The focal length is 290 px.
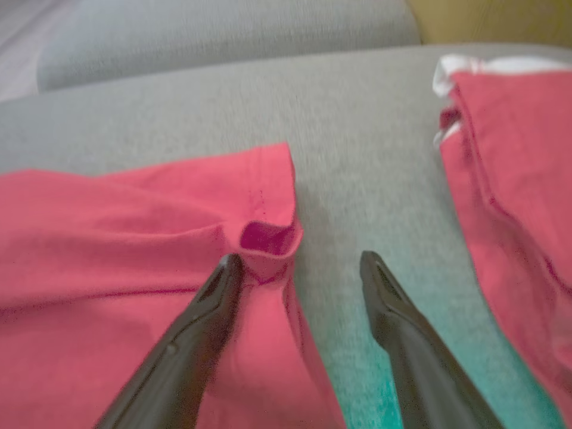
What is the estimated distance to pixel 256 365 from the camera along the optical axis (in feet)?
0.266

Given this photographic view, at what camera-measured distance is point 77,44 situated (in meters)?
0.399

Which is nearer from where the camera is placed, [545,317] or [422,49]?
[545,317]

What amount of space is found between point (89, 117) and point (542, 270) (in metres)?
0.258

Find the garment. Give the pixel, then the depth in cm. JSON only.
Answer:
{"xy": [64, 239], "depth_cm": 10.7}

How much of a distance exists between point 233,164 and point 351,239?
60 millimetres

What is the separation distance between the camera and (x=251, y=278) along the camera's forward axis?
0.345 ft

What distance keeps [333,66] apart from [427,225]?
158 mm

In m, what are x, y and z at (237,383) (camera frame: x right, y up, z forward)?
(-0.014, -0.048, 0.080)

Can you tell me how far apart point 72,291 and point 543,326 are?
0.157 m

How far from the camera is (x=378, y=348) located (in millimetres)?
95

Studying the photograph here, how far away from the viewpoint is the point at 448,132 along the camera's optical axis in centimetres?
12.6

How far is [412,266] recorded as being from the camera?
0.371ft

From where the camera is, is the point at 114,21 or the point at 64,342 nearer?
the point at 64,342

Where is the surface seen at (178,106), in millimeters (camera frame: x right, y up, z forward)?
(-71, 72, 203)

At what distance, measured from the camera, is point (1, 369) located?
93 millimetres

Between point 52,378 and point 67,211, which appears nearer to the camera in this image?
point 52,378

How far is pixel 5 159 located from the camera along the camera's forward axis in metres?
0.179
